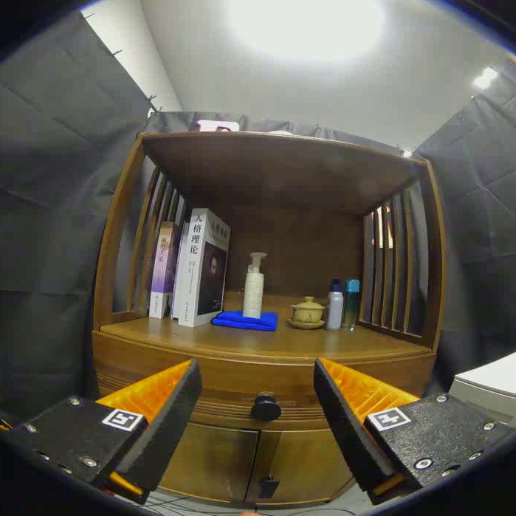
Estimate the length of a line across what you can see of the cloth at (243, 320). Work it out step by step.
Actual size: about 13.4 cm
Edges: (213, 319), (276, 322)
Apparent size = sqrt((276 - 213)^2 + (322 - 319)^2) = 63 px
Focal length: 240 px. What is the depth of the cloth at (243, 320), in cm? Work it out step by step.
Depth = focal length * actual size / apparent size = 240 * 13.4 / 63 = 51.0 cm
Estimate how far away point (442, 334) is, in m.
0.875
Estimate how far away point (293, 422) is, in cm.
25.9
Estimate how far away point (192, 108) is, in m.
2.296
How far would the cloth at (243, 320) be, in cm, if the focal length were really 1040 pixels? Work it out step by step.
Depth = focal length * actual size / apparent size = 1040 * 13.4 / 63 = 221.2 cm
